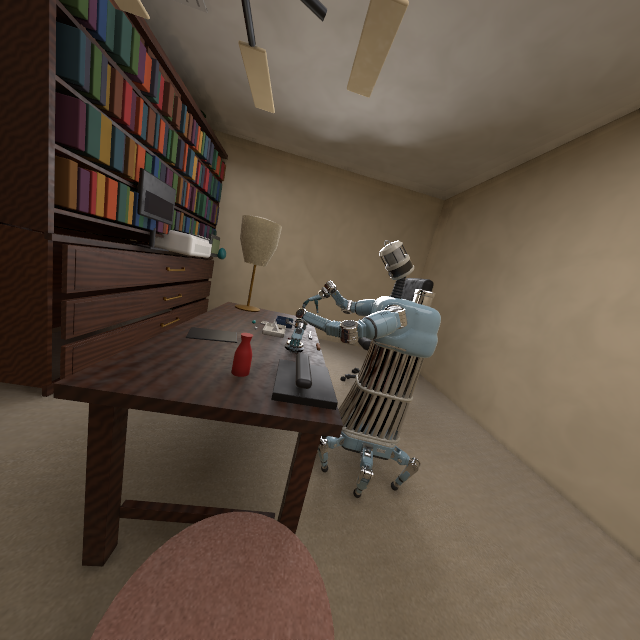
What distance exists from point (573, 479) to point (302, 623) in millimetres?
2274

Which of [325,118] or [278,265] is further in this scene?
[278,265]

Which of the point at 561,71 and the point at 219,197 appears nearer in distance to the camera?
the point at 561,71

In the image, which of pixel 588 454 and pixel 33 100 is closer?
pixel 33 100

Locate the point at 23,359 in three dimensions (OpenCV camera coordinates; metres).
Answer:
(-1.880, 0.250, 1.468)

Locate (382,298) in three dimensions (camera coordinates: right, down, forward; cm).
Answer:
(37.4, -12.9, 138.5)

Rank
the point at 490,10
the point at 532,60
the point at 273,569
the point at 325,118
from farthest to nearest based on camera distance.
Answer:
the point at 325,118
the point at 532,60
the point at 490,10
the point at 273,569

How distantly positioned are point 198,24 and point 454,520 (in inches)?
160.95

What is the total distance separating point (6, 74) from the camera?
1.170 meters

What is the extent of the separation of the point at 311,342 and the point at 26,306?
5.726ft

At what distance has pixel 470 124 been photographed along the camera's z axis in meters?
2.302

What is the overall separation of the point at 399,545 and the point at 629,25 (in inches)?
123.03

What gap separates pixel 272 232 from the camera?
186.9cm

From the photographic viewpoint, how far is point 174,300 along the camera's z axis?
280.8 cm

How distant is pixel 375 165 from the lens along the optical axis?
349.8 centimetres

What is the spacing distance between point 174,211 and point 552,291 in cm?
376.8

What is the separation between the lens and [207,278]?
12.217 feet

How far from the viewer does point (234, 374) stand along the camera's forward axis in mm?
887

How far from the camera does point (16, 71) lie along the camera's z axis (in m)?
1.171

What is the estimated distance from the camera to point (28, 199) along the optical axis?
1.291 meters

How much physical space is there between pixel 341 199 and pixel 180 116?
242.7cm

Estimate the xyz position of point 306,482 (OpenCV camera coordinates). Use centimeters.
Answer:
(-4.9, 58.9, 83.9)

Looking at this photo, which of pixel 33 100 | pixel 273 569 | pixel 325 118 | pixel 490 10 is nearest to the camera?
pixel 273 569
